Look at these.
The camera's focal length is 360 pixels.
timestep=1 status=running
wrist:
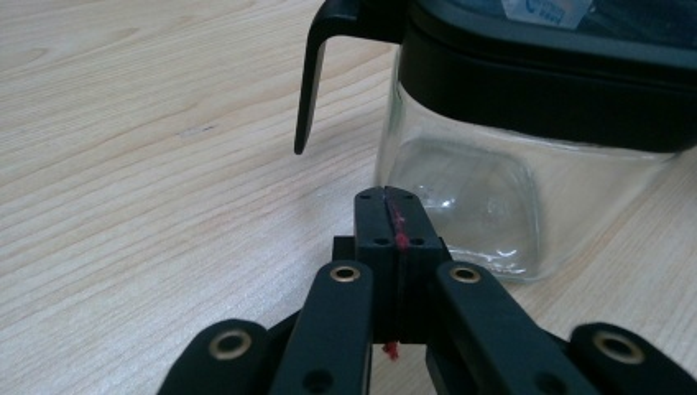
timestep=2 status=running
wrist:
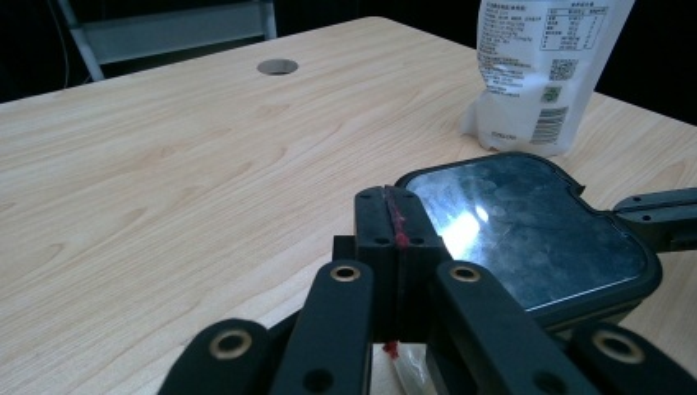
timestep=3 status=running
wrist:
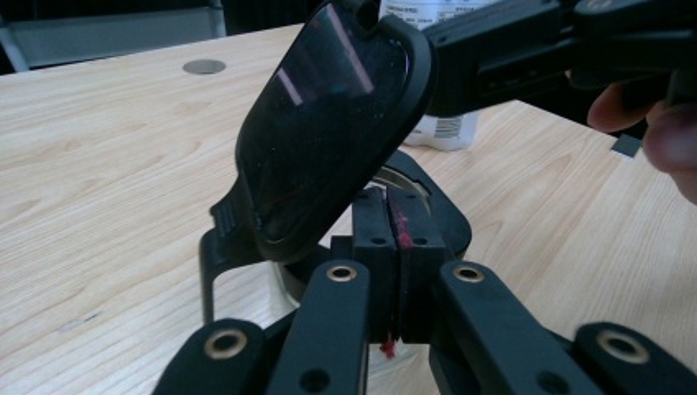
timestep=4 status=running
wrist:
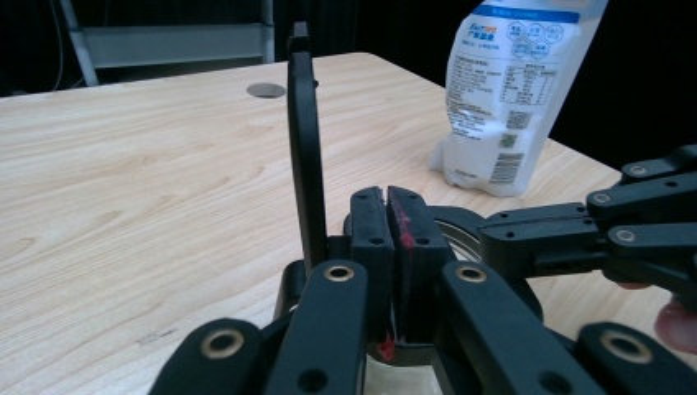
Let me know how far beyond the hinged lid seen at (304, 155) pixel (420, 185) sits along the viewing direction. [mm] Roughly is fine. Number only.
253
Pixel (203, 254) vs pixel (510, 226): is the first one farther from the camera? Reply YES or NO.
YES.
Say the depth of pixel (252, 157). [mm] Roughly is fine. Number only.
336
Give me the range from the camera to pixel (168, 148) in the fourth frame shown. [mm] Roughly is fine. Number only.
331
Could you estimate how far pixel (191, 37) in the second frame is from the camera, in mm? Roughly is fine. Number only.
1475
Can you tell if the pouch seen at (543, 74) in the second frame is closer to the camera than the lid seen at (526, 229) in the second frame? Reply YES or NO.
NO.
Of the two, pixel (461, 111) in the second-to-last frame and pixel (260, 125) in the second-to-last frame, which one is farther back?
pixel (260, 125) in the second-to-last frame
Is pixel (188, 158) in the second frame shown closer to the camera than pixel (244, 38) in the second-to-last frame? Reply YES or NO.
YES.
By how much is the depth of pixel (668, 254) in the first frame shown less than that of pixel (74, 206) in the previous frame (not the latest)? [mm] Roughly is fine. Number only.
95
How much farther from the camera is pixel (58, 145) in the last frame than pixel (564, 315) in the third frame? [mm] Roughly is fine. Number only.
108
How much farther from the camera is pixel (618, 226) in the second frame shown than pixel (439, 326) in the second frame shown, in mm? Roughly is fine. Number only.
49
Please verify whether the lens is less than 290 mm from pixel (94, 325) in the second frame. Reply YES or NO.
YES.
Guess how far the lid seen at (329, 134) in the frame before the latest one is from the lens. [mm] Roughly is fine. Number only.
102
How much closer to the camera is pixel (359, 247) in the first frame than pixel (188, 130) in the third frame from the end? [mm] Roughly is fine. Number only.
243
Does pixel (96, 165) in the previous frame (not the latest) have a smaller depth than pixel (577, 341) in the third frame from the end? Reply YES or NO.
NO.
